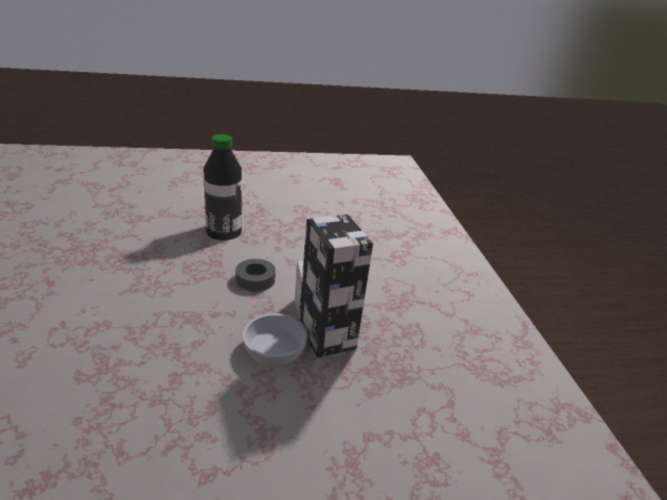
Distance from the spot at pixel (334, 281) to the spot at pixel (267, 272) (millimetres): 197
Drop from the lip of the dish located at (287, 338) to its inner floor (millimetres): 20
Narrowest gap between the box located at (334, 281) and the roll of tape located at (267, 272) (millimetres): 86
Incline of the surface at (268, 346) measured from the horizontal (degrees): 0
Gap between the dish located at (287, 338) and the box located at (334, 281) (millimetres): 5
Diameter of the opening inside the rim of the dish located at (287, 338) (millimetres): 73
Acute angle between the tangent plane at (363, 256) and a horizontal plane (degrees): 90
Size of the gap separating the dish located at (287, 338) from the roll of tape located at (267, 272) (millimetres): 81
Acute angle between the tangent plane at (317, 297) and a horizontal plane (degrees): 90
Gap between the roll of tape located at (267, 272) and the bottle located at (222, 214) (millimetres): 92
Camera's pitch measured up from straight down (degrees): 58
